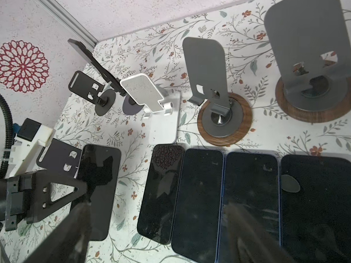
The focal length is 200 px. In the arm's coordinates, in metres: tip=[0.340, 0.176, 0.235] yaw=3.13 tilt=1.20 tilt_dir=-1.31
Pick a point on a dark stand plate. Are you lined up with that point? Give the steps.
Dark stand plate: at (60, 158)
Going straight down, the gripper lands at: (260, 240)
Error right in the picture ≈ -0.343 m
Error up in the picture ≈ 0.151 m
Picture right, in the arm's axes = (cos(yaw), sin(yaw)) = (cos(3.13), sin(3.13)) = (-1.000, 0.012)
Picture up, in the arm's axes = (-sin(yaw), cos(yaw)) = (-0.012, -1.000)
Move = error right × picture right + error up × picture up = -0.343 × (-1.000, 0.012) + 0.151 × (-0.012, -1.000) = (0.341, -0.155) m
Goal = tip + move = (0.340, 0.176) + (0.341, -0.155) = (0.681, 0.021) m
Length of the move = √(0.341² + (-0.155)²) = 0.375 m
Lined up (within 0.02 m)? 0.375 ≥ 0.02, so no
